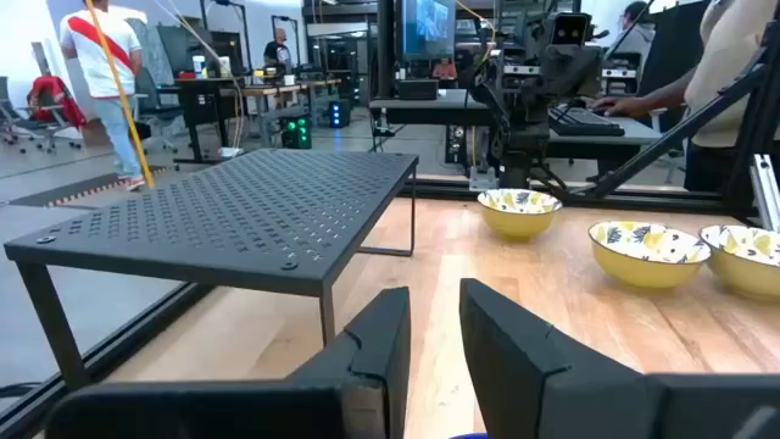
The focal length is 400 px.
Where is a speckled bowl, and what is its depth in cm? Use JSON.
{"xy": [518, 201], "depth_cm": 62.1}
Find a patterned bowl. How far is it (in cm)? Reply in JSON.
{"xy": [667, 262], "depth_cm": 39.7}
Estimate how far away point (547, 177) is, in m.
0.736
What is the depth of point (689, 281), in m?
0.452
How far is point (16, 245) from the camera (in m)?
0.241
